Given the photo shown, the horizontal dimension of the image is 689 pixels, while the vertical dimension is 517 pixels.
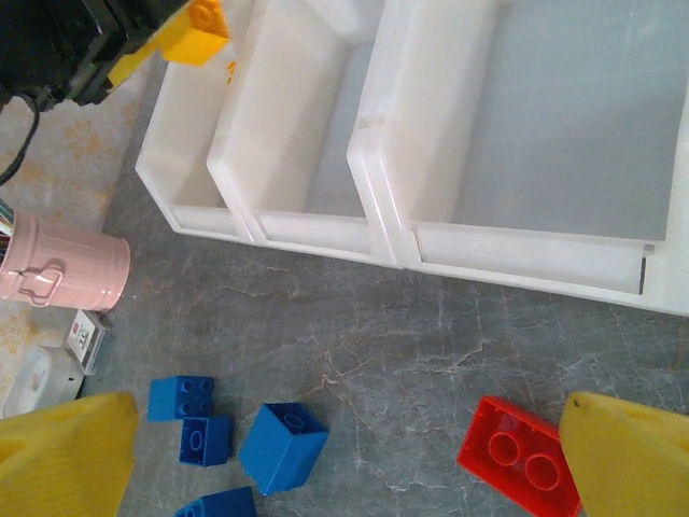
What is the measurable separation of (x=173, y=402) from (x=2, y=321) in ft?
1.329

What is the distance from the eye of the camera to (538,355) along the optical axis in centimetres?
19.5

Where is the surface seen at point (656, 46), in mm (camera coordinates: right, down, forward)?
(143, -97, 194)

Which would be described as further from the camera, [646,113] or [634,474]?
[646,113]

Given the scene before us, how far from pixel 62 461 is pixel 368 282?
0.206m

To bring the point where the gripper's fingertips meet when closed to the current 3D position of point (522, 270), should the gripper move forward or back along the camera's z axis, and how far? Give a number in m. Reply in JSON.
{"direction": "forward", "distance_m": 0.082}

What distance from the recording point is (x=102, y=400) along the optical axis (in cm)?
8.4

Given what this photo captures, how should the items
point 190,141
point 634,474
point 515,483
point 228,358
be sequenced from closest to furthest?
1. point 634,474
2. point 515,483
3. point 228,358
4. point 190,141

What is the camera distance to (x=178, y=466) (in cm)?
33.9

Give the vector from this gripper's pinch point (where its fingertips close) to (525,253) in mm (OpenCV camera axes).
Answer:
(71, -36, 77)

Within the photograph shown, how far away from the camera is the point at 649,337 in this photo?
6.72 inches

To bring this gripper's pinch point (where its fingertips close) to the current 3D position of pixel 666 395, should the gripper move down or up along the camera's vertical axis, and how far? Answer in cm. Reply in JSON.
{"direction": "down", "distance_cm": 2.0}

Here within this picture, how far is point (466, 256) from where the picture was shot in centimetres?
18.9

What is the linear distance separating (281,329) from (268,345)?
17 millimetres

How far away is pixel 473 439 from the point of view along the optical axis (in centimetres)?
18.3

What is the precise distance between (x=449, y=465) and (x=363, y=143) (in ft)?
0.530

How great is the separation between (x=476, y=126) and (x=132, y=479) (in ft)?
1.332

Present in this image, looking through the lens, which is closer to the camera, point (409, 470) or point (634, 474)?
point (634, 474)

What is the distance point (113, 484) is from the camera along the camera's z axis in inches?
3.33

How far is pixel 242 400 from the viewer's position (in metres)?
0.311

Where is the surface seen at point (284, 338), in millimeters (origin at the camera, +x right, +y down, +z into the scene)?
(-46, 60, 300)

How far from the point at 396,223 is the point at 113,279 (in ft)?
1.296

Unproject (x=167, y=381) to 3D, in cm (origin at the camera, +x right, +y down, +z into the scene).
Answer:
(-13.9, 9.7, 32.1)

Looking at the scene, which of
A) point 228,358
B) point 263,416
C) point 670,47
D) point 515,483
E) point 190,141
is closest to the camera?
point 515,483

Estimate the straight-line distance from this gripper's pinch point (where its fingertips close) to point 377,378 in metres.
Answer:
0.157

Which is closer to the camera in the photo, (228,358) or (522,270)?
(522,270)

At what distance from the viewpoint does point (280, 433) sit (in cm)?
23.9
